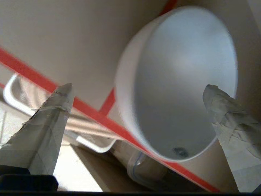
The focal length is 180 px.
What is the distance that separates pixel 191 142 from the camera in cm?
15.8

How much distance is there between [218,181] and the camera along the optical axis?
1.008 feet

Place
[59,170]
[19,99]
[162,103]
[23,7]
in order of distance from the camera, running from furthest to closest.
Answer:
[59,170], [19,99], [162,103], [23,7]

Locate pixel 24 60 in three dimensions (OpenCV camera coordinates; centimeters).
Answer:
(-7.8, -2.8, 12.7)

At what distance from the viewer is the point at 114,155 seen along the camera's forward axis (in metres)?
0.541

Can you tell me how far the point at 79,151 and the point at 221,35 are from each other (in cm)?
49.2

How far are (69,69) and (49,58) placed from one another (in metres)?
0.017

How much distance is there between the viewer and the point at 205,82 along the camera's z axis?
177 millimetres

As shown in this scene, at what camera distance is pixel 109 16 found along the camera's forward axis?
154 mm

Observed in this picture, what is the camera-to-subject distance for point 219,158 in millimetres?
296

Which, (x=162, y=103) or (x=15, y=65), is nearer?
(x=15, y=65)

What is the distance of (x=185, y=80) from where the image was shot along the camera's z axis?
182 mm

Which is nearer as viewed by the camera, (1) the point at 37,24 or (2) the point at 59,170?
(1) the point at 37,24

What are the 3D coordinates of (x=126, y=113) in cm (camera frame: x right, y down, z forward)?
(-0.3, 1.1, 12.5)

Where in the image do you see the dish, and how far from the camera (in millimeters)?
(181, 81), 182 millimeters

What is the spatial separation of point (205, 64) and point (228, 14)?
0.118 metres

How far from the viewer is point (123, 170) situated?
0.525 m

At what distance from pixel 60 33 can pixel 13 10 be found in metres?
0.032
